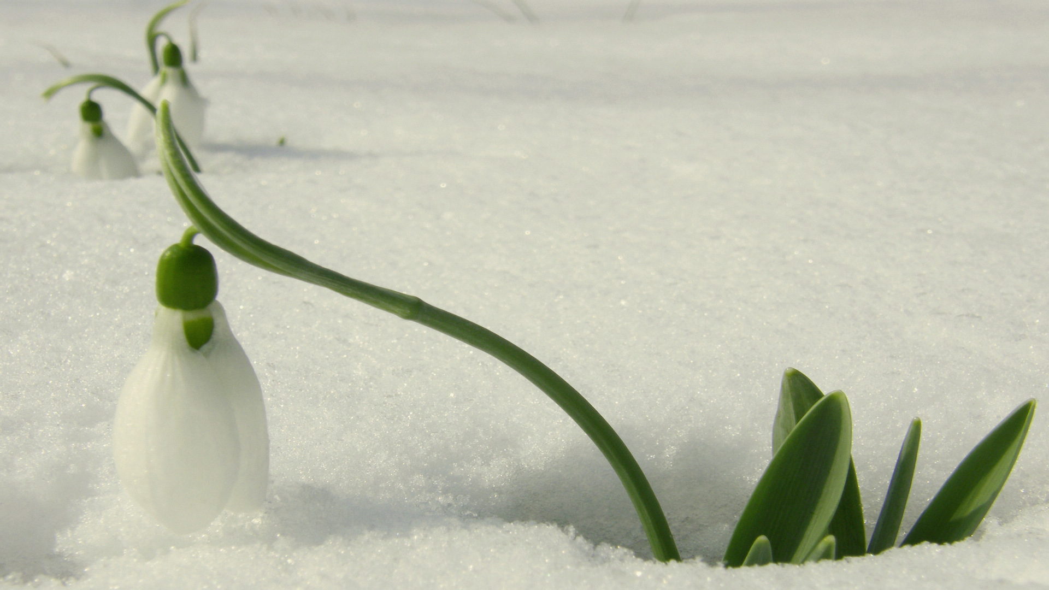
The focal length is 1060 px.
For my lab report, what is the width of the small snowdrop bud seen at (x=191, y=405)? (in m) Just about 0.012 m.
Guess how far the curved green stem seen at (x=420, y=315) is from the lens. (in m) It's roughly 0.091 m from the lens.
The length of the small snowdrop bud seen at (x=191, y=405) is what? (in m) I make the small snowdrop bud seen at (x=191, y=405) about 0.025 m.
